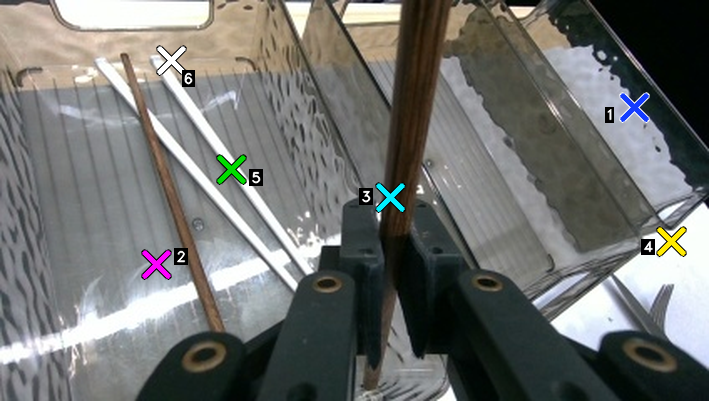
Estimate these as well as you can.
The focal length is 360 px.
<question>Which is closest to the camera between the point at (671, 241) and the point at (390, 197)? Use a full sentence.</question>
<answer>Between the point at (390, 197) and the point at (671, 241), the nearer to the camera turns out to be the point at (390, 197).</answer>
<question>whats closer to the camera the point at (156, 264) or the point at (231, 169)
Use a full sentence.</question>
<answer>Looking at the point at (156, 264) and the point at (231, 169), the camera sits closer to the point at (156, 264).</answer>
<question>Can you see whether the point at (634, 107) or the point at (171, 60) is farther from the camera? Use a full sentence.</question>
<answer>Between the point at (634, 107) and the point at (171, 60), the greater distance from the camera belongs to the point at (634, 107).</answer>
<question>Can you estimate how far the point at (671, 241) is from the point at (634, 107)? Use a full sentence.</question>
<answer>distance from the point at (634, 107) to the point at (671, 241) is roughly 6.2 inches</answer>
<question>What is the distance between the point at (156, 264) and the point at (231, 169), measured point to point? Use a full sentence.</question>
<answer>distance from the point at (156, 264) to the point at (231, 169) is roughly 2.9 inches</answer>
